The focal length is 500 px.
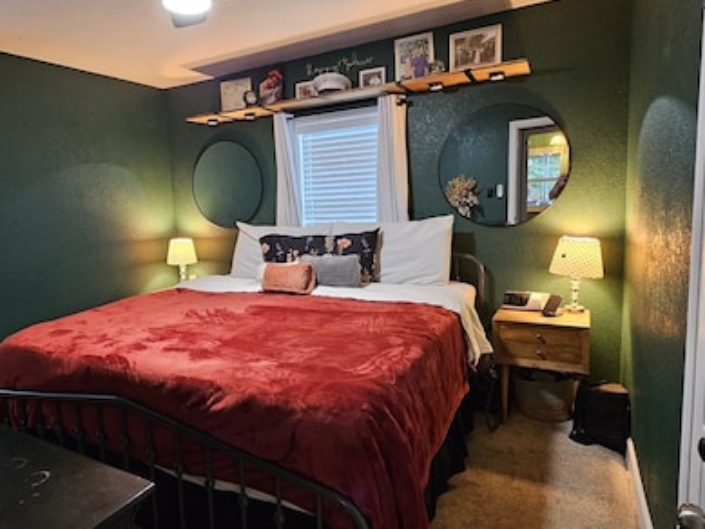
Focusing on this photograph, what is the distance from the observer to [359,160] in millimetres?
3640

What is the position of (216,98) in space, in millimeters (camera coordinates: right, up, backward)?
(-1144, 1383, -4050)

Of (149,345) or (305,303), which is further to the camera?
(305,303)

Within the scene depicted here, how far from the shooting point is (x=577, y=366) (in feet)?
9.13

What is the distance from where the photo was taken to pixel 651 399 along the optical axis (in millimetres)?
1937

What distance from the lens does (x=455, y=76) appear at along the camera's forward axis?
3134mm

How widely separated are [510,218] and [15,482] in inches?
118

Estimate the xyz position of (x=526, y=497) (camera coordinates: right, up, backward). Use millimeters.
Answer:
(730, -1002, -2283)

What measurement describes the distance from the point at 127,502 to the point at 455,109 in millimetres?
3097

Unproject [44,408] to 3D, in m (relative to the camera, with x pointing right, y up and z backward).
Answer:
(-1.24, -0.58, -1.86)

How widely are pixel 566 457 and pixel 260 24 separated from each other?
2909 mm

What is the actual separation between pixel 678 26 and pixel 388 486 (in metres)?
1.54

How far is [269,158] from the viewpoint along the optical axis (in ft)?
13.0

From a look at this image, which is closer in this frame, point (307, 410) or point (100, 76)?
point (307, 410)

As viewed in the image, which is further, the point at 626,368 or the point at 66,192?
the point at 66,192

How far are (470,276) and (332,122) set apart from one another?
1.46 metres

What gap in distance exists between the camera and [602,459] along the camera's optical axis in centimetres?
263

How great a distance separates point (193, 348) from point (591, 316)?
2.39 metres

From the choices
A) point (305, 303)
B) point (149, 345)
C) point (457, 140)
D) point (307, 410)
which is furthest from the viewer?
point (457, 140)

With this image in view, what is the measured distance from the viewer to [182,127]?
427 centimetres

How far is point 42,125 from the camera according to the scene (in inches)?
129

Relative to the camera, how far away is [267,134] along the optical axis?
3926mm

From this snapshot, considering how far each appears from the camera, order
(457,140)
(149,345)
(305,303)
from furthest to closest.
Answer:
(457,140) → (305,303) → (149,345)
